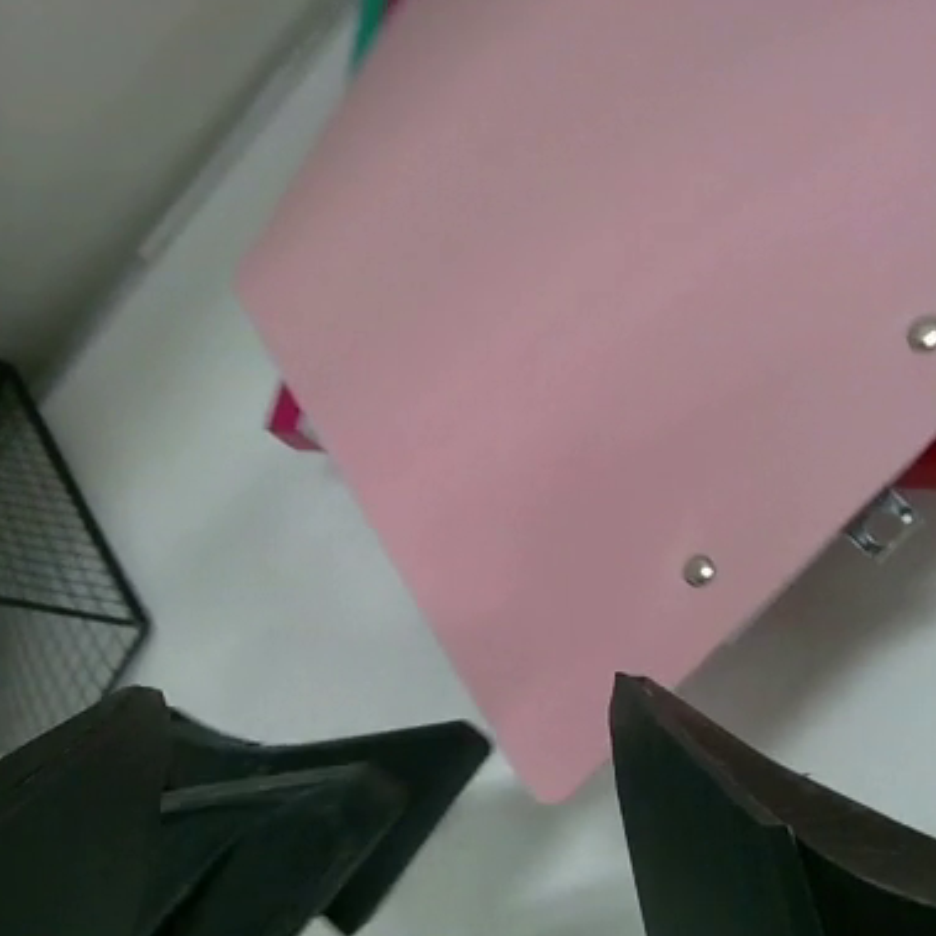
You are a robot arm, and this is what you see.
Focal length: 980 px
which direction does the small metal stud at pixel column 924, row 334 need to go to line up with the gripper, right or left as seen in the picture?
1. left
2. right
1

Imagine someone sliding the small metal stud at pixel column 924, row 334 over to the pink folder at pixel column 601, row 265. Right or left, in the image?
1. right
2. left
2

